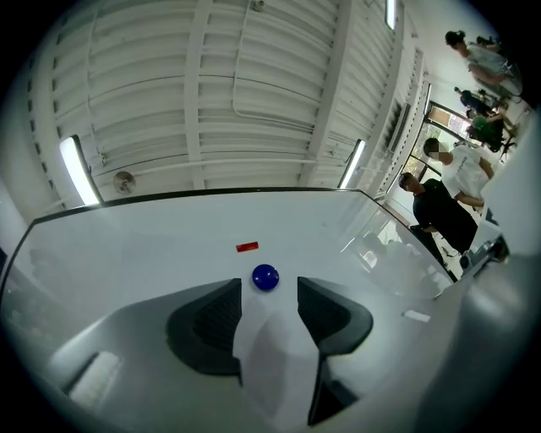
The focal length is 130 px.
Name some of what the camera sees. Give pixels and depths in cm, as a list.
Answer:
- flat paper (247, 247): 15.2 cm
- blue magnet (265, 277): 11.8 cm

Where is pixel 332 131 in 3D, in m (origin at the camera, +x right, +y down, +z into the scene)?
(0.918, -1.257, 1.569)

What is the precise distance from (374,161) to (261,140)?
3.088 metres

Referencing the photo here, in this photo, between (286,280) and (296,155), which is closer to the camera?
(286,280)

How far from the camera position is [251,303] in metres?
0.103

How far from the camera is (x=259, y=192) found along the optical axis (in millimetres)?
266

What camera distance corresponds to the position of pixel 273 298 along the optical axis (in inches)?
4.32

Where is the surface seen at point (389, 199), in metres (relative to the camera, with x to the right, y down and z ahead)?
(4.667, -0.684, 3.919)

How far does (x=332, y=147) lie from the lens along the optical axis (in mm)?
1762

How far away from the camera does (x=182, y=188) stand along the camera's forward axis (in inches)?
48.79

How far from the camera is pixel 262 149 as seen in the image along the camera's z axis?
4.514 feet

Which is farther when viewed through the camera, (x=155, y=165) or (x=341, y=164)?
(x=341, y=164)

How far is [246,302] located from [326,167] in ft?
7.649

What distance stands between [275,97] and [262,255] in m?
1.568

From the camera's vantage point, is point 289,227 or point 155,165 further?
point 155,165

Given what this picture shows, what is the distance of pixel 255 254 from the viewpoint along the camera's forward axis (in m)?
0.147

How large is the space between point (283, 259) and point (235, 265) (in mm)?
57

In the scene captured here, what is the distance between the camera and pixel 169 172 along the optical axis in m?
1.065
